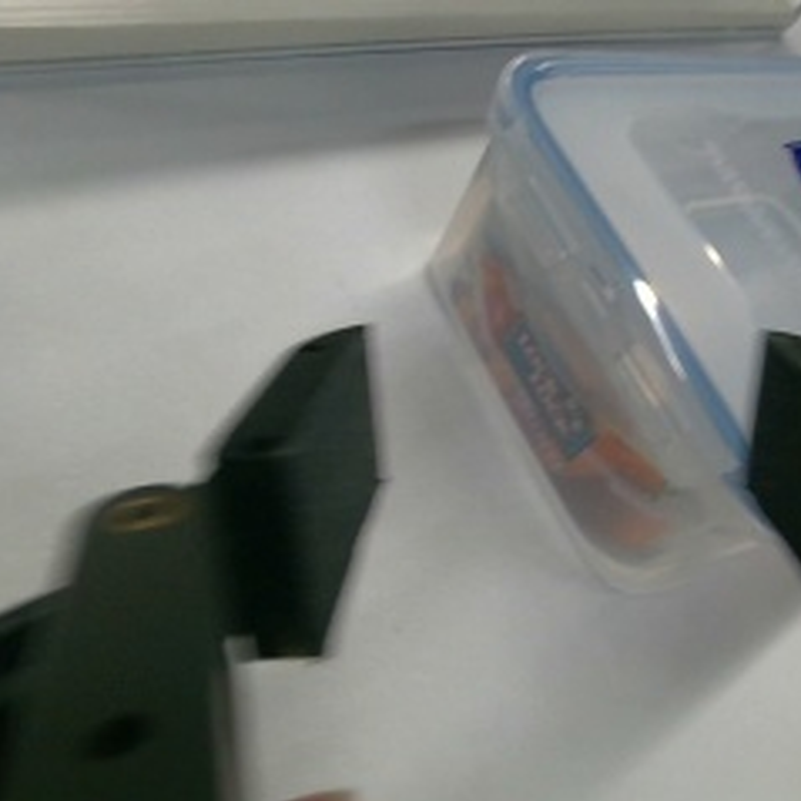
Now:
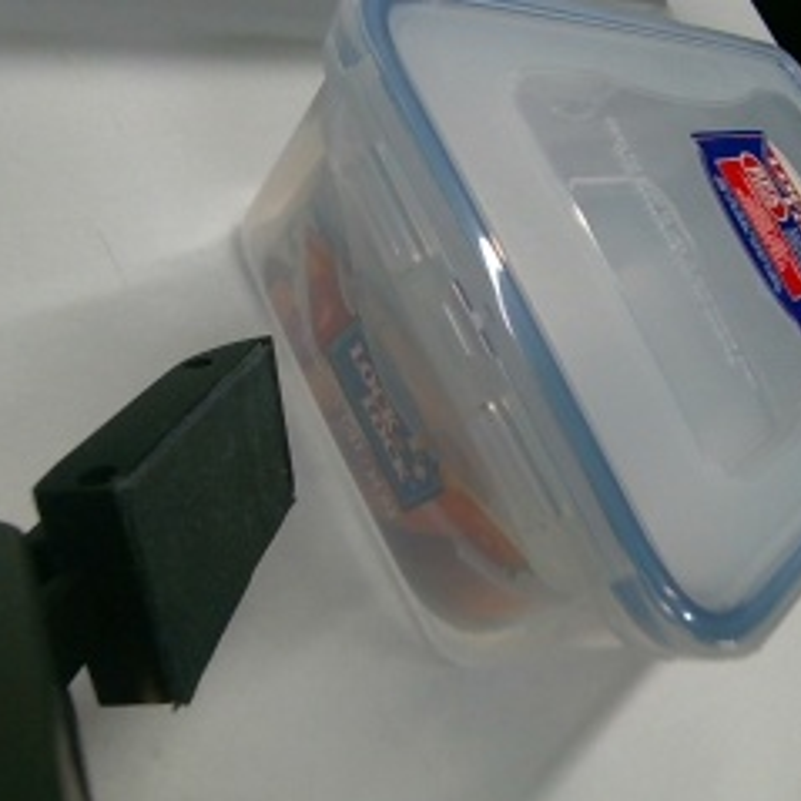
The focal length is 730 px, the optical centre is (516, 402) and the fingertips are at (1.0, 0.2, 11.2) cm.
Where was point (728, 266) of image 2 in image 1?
out of view
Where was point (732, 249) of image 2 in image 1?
out of view
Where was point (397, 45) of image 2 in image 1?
[538, 109]
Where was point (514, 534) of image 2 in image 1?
[652, 457]
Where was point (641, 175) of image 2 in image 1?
[738, 181]
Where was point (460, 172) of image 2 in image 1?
[589, 192]
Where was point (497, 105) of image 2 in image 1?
[616, 142]
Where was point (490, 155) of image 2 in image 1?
[613, 178]
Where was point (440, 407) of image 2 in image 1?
[589, 366]
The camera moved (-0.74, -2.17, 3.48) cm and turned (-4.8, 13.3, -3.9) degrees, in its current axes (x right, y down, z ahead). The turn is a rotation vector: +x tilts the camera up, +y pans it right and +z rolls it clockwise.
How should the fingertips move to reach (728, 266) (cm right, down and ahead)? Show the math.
In image 1: out of view, so can't triangulate
Estimated depth ≈ 15.1 cm
Right of the camera = (x − centre x) × depth ÷ focal length = (728 − 516) × 15.1 ÷ 730 = 4.4 cm
Down from the camera = (y − centre y) × depth ÷ focal length = (266 − 402) × 15.1 ÷ 730 = -2.8 cm
From the fingertips = (right, down, depth) − fingertips = (4.4, -2.8, 15.1) − (1.0, 0.2, 11.2) = (3.4, -3.0, 3.9) cm
If I closed now, would that point be between the fingertips? no
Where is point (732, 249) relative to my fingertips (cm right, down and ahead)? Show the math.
In image 1: out of view, so can't triangulate
Estimated depth ≈ 15.4 cm
Right of the camera = (x − centre x) × depth ÷ focal length = (732 − 516) × 15.4 ÷ 730 = 4.6 cm
Down from the camera = (y − centre y) × depth ÷ focal length = (249 − 402) × 15.4 ÷ 730 = -3.2 cm
From the fingertips = (right, down, depth) − fingertips = (4.6, -3.2, 15.4) − (1.0, 0.2, 11.2) = (3.6, -3.4, 4.2) cm
If I closed now, would that point be between the fingertips? no
